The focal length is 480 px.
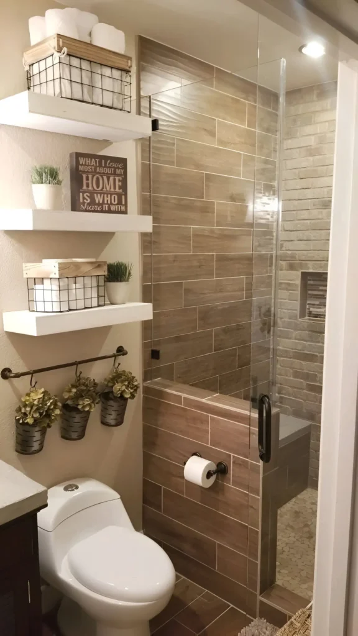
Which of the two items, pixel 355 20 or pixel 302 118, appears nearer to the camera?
pixel 355 20

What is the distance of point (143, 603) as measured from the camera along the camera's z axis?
1.68 m

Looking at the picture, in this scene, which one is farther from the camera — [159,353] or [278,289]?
[159,353]

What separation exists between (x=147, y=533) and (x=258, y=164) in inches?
77.2

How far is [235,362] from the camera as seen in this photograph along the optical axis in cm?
296

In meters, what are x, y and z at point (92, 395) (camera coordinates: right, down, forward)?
(-0.39, 0.35, 2.15)

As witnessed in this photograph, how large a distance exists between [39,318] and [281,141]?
4.54 feet

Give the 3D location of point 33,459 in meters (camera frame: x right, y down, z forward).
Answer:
(-0.63, 0.61, 2.06)

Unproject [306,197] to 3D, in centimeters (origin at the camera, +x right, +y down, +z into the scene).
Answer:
(64, -61, 241)

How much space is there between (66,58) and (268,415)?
59.1 inches

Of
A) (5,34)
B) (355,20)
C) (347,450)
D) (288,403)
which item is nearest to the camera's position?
(355,20)

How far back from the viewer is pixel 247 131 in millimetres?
2797

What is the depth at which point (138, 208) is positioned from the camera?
2402mm

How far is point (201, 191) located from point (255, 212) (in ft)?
2.34

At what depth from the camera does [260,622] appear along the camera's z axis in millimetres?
2041

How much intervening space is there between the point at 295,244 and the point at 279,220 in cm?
28

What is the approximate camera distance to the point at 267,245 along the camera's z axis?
2014 mm

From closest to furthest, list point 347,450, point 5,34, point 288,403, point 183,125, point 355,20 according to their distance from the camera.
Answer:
point 355,20, point 347,450, point 5,34, point 288,403, point 183,125

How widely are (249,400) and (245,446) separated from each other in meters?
0.26

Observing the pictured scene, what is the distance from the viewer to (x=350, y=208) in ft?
2.58

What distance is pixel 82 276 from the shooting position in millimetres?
1882

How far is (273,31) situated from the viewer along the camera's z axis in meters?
2.17

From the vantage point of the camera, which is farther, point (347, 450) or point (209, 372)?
point (209, 372)
